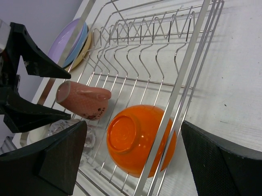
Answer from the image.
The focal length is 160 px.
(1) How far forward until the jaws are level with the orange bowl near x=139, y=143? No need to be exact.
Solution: 1 centimeter
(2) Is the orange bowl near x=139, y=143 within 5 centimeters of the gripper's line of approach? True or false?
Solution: False
